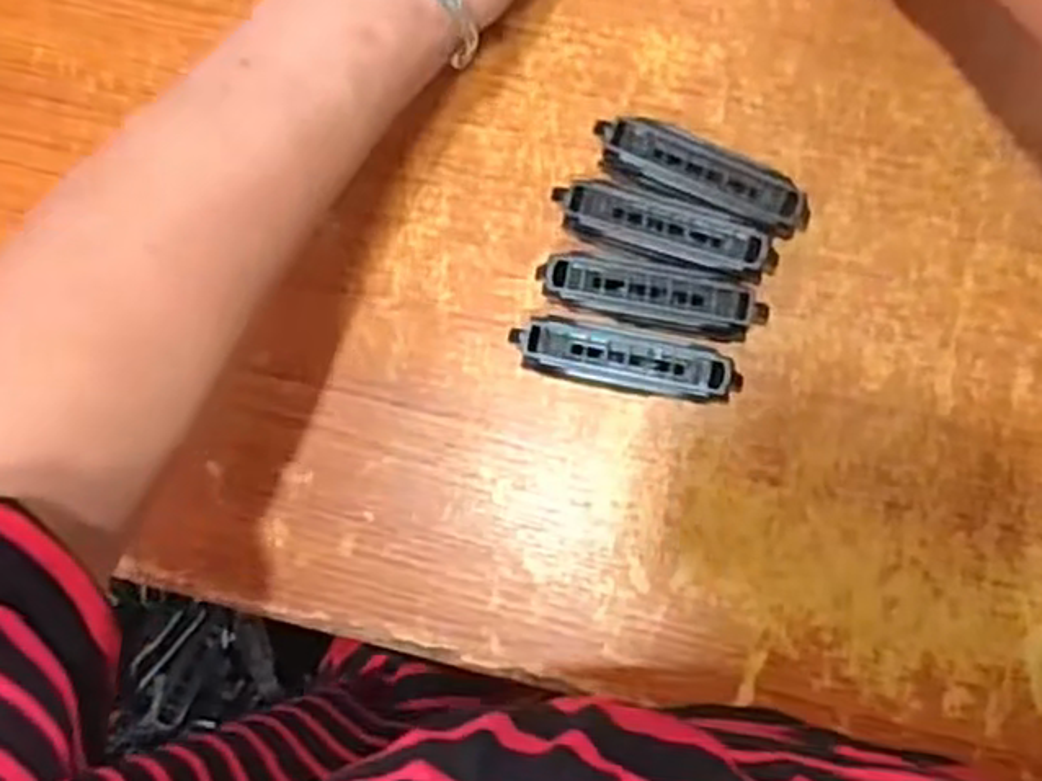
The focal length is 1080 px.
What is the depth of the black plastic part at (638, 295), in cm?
40.3
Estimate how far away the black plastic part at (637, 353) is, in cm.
39.8
